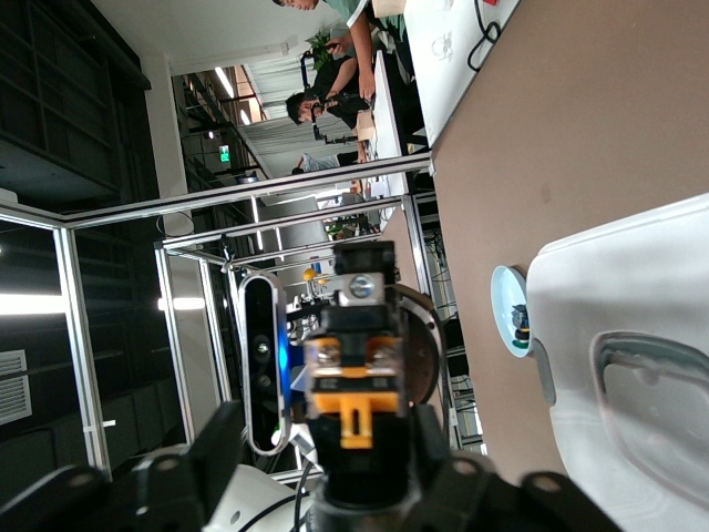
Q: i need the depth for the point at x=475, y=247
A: The depth at the point at x=475, y=247 is 106.3 centimeters.
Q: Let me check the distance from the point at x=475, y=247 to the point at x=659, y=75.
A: The actual distance between the point at x=475, y=247 and the point at x=659, y=75 is close to 66.8 centimeters.
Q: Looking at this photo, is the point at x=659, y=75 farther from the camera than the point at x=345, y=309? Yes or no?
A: yes
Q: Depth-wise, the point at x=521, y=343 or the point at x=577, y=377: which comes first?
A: Of the two, the point at x=521, y=343 and the point at x=577, y=377, the one nearest the camera is the point at x=577, y=377.
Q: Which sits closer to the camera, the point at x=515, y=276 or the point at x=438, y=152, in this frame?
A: Of the point at x=438, y=152 and the point at x=515, y=276, the one nearer the lens is the point at x=515, y=276.
